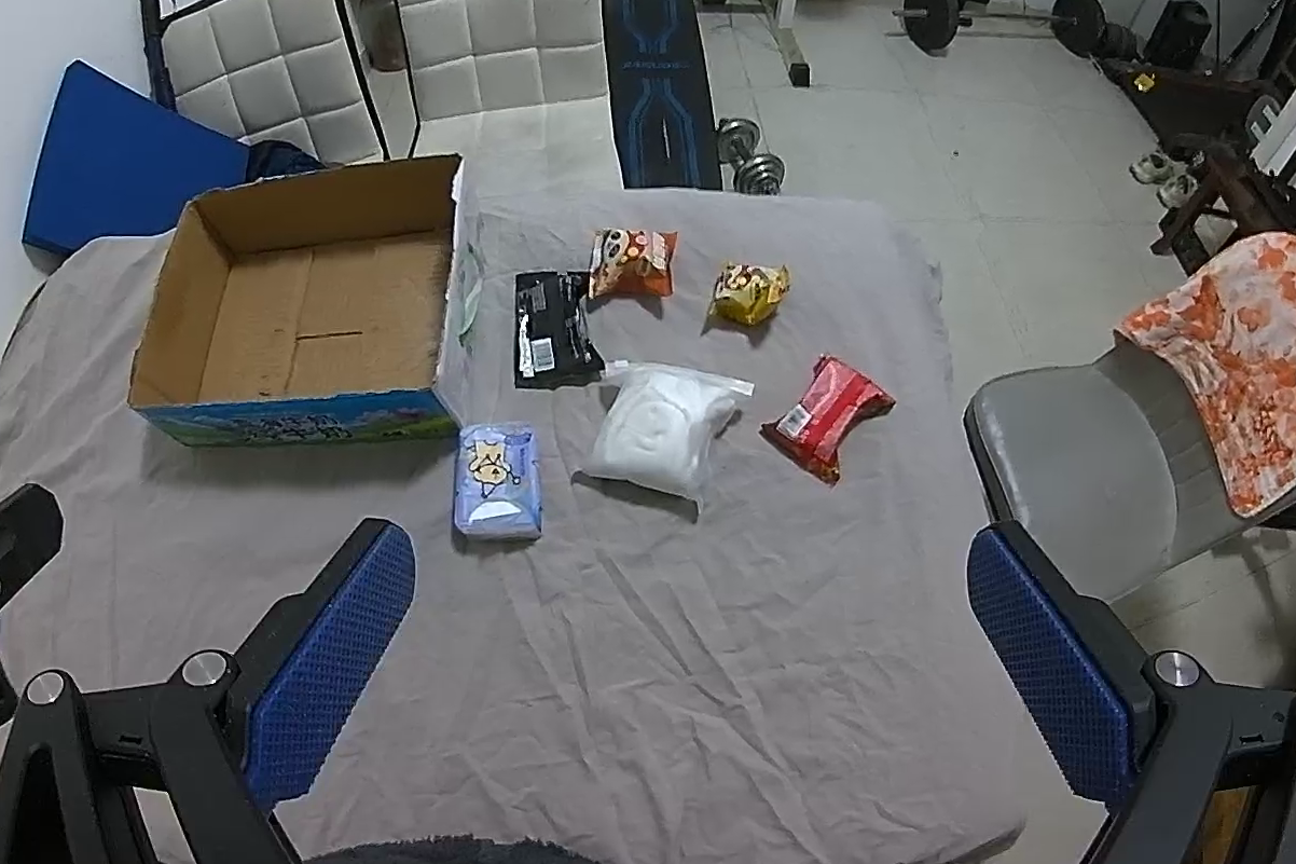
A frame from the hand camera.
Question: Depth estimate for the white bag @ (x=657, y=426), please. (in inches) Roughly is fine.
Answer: approximately 23 inches

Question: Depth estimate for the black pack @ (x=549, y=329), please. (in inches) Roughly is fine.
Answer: approximately 25 inches

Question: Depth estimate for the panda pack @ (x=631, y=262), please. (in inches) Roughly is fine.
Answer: approximately 26 inches

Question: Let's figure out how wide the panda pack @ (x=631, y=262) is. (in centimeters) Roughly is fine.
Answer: approximately 8 centimeters

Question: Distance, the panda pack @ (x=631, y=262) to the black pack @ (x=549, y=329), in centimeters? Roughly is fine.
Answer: approximately 10 centimeters

